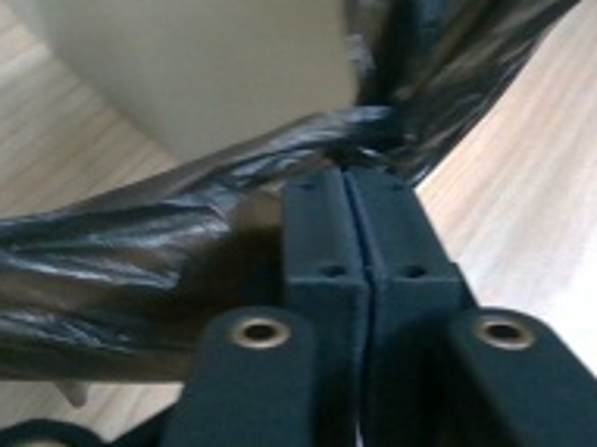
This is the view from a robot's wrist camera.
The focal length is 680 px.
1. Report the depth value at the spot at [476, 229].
236 mm
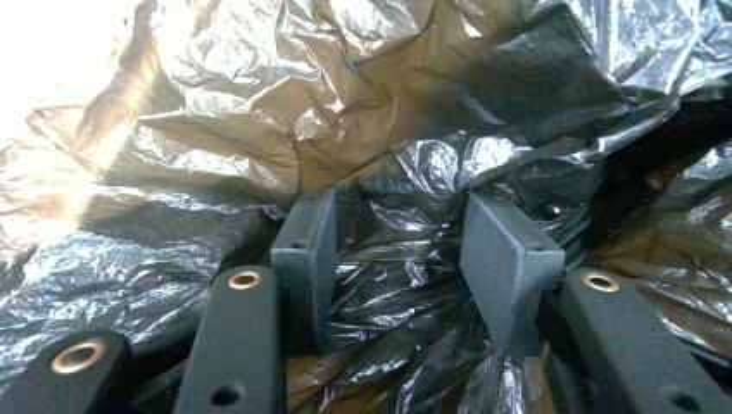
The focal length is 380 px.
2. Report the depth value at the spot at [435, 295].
105 mm
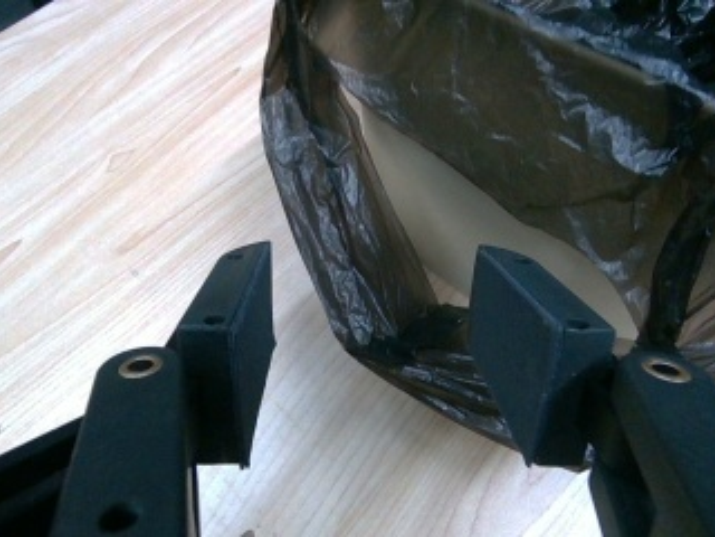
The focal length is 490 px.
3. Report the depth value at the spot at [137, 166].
289 mm
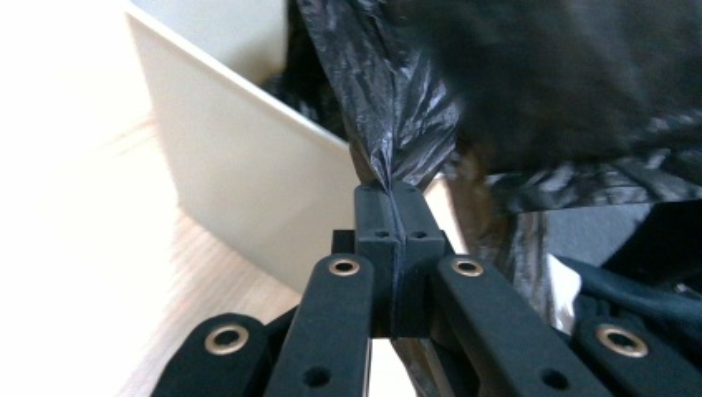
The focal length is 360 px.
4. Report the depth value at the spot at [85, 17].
326 mm
